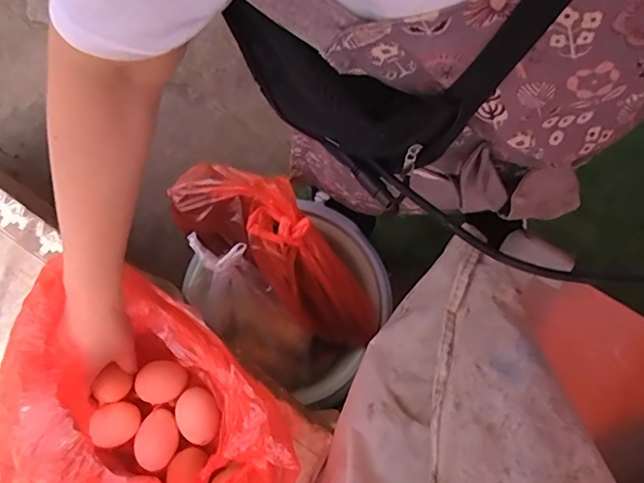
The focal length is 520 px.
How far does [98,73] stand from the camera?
13.71 inches

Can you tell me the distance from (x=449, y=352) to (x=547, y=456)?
0.108 metres

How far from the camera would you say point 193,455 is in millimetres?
520

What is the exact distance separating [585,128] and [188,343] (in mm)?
356

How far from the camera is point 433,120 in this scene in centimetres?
28.8

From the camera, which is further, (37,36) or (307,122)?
(37,36)

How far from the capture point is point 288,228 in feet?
2.358

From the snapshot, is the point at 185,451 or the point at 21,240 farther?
the point at 21,240

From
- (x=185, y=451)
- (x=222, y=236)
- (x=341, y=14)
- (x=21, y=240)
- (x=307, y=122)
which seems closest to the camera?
(x=341, y=14)

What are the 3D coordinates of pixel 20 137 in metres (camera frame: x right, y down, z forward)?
(-0.850, -0.294, 1.452)

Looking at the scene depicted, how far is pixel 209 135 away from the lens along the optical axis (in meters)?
1.336

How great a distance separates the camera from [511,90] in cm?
27.6

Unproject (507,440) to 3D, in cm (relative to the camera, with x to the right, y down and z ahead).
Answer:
(13.8, 14.9, 39.2)

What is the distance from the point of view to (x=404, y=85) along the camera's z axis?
30.1cm

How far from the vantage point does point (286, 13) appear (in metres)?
0.244

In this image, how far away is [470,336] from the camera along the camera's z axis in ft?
1.463

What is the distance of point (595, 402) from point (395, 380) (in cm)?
24.4

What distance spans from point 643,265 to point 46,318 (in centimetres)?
128.7

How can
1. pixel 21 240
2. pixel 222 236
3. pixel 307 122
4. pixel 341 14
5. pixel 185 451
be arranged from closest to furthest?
pixel 341 14 → pixel 307 122 → pixel 185 451 → pixel 21 240 → pixel 222 236

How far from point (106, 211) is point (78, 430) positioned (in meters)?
0.180

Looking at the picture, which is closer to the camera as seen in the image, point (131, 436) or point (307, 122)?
point (307, 122)

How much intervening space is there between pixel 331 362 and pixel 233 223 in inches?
11.95

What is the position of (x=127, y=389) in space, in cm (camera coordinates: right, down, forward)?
(-20.1, 15.4, 53.5)
